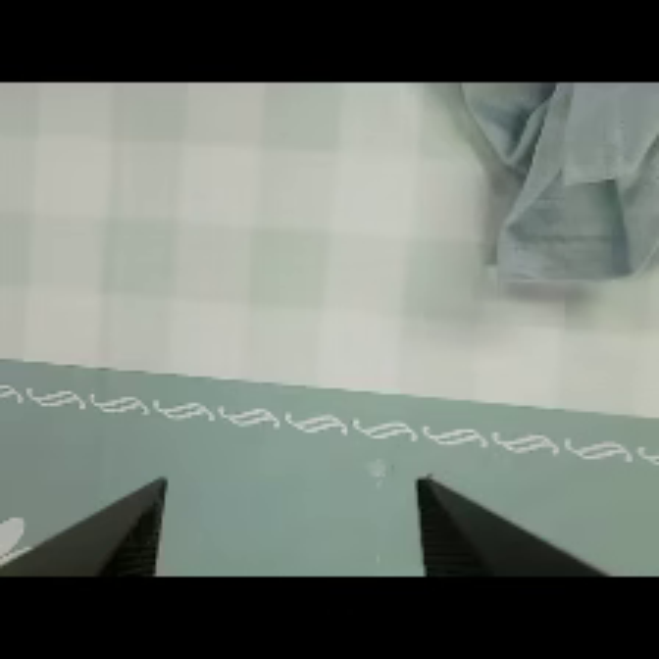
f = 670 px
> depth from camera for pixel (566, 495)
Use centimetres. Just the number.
34.7
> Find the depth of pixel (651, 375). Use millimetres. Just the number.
339
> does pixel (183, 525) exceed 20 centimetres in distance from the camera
Yes
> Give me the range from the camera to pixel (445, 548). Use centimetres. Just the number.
17.3
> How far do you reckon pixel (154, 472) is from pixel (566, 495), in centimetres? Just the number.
21.7
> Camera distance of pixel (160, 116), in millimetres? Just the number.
350
